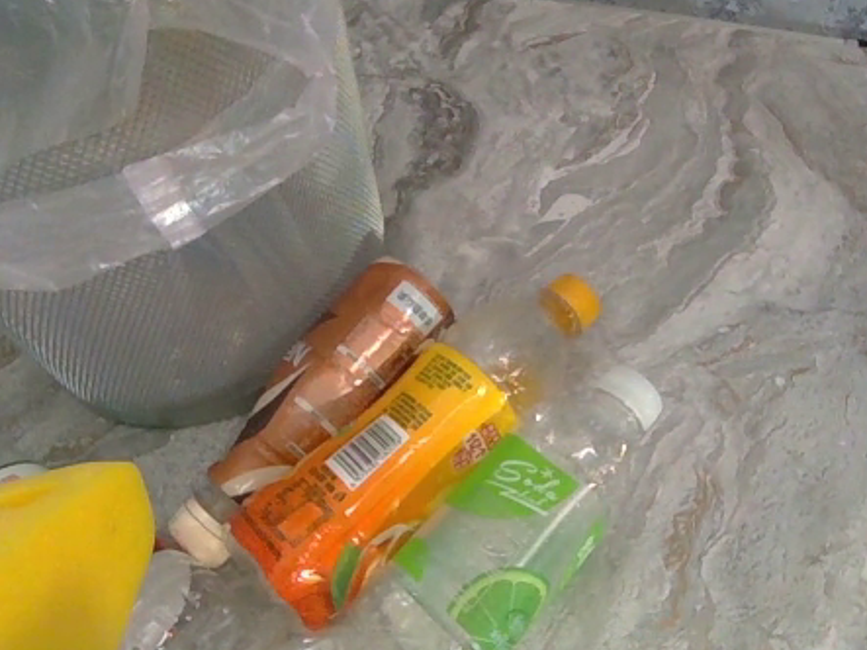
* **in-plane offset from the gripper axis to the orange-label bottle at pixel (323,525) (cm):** 8.2 to the left and 17.5 down
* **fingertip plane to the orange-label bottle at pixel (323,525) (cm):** 15.7
